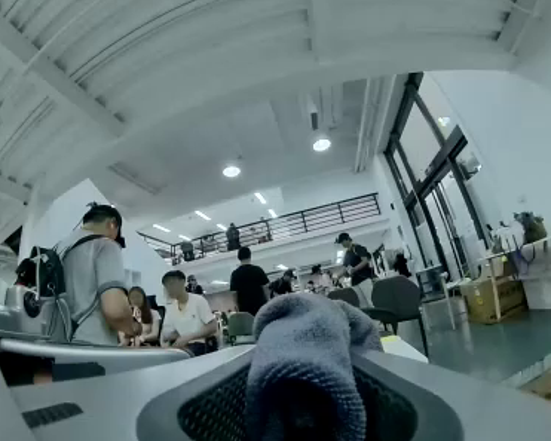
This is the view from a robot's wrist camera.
Input: Which one is more in the foreground, point (x=437, y=168) or point (x=214, y=287)? Return JSON.
Output: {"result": "point (x=437, y=168)"}
Input: Point (x=302, y=180) closer than point (x=487, y=103)? Return JSON.
Output: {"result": false}
Input: What distance separates point (x=355, y=202) from the camera? Use feet. Return JSON.
Output: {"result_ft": 21.1}
Input: Please report the distance between the lens and point (x=425, y=343). Use feet. Return JSON.
Output: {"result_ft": 5.5}
